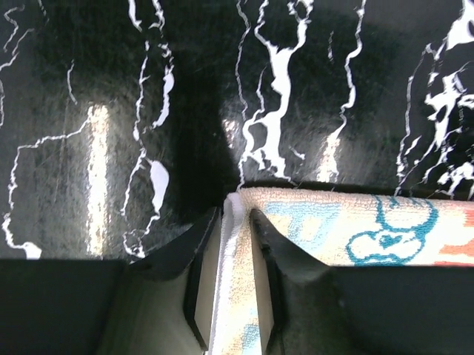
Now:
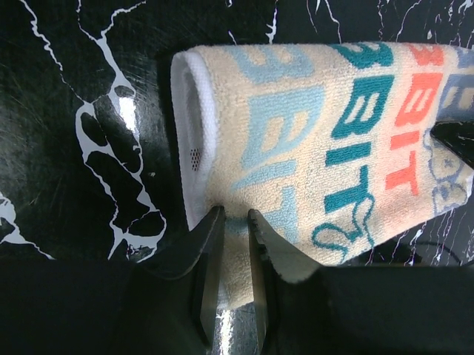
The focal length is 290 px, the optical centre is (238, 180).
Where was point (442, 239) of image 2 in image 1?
out of view
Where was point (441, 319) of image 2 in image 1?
on the gripper
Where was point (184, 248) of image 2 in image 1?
on the gripper
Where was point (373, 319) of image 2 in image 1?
on the gripper
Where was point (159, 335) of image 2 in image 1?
on the gripper
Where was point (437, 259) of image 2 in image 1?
out of view
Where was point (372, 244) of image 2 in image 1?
out of view
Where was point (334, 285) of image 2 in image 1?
on the gripper
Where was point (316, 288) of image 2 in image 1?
on the gripper
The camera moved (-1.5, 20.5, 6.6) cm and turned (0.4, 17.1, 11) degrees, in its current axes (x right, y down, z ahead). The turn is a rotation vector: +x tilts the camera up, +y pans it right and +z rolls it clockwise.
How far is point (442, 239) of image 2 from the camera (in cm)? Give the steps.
Match in image 1: out of view, so can't triangulate
Depth ~ 33.5 cm
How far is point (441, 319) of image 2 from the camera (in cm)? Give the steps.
Match in image 1: it moves with the camera, so can't triangulate
Depth ~ 3.0 cm
